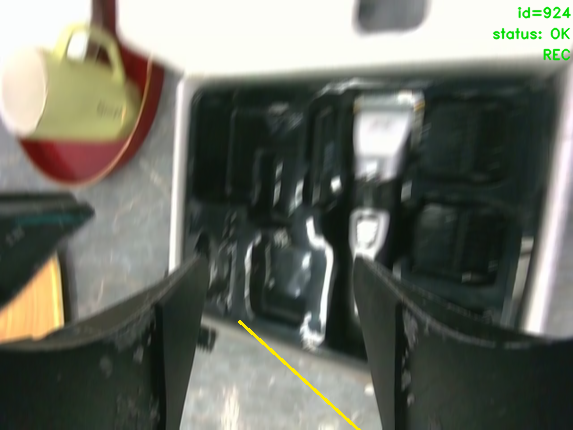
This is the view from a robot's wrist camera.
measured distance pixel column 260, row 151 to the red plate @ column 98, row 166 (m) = 0.260
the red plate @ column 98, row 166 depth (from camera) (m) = 0.441
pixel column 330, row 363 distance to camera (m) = 0.250
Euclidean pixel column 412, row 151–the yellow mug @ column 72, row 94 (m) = 0.295
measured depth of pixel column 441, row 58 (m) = 0.200
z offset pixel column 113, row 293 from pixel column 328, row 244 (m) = 0.203
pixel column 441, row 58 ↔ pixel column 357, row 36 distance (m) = 0.054
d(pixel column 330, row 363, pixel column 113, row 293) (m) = 0.331
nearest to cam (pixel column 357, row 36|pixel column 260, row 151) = pixel column 357, row 36
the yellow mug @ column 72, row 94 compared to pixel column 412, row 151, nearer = pixel column 412, row 151
